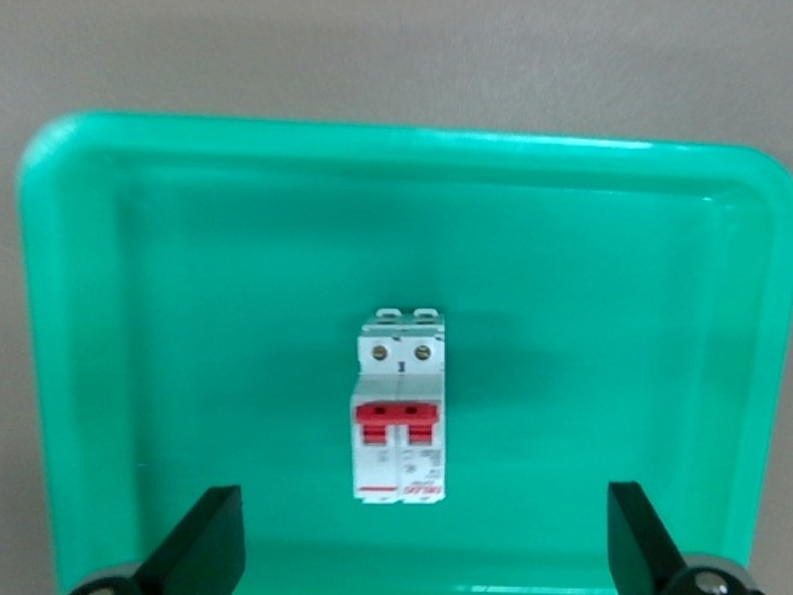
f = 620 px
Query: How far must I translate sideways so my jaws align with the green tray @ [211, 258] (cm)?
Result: left 10.6 cm
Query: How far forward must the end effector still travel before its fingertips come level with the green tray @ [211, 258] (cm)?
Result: 13.2 cm
